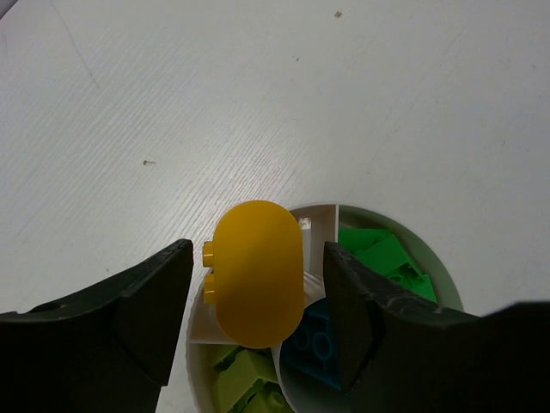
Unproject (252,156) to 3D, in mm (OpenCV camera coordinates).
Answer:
(-13, -43, 275)

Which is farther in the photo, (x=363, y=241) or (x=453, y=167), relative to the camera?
(x=453, y=167)

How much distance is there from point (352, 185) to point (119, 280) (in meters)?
0.216

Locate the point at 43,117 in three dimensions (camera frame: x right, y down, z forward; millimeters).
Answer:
(-180, -74, 267)

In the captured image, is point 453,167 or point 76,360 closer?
point 76,360

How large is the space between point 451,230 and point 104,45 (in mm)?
326

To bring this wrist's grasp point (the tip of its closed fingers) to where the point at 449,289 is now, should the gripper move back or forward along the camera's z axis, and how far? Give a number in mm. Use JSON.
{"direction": "forward", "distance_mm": 36}

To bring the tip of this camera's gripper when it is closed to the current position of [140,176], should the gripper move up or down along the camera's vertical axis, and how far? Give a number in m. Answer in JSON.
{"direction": "up", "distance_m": 0.043}

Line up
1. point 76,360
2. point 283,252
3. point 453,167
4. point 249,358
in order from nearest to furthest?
point 76,360 → point 283,252 → point 249,358 → point 453,167

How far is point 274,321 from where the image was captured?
143 mm

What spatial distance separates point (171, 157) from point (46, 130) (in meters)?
0.102

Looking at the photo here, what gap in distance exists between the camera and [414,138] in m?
0.285

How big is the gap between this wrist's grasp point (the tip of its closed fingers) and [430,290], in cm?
10.0

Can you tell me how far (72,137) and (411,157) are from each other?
27.8 cm

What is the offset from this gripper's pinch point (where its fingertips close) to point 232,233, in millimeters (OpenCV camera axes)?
(-10, -7, -7)

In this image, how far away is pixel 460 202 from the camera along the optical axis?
281mm

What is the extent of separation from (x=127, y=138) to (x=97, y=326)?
0.758 feet

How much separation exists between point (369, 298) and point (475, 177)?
25.6cm

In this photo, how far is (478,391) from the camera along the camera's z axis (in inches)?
1.69

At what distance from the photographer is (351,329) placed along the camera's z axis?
94mm

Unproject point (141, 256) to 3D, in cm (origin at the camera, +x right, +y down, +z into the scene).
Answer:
(-9.9, 3.7, 26.2)

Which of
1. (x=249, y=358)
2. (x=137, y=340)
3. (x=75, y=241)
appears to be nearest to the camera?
(x=137, y=340)

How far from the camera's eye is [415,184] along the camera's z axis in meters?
0.281

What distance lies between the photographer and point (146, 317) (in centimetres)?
9.5

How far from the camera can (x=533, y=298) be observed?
277 millimetres

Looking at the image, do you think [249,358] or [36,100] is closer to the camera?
[249,358]

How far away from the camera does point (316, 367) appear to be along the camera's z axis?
0.171 metres
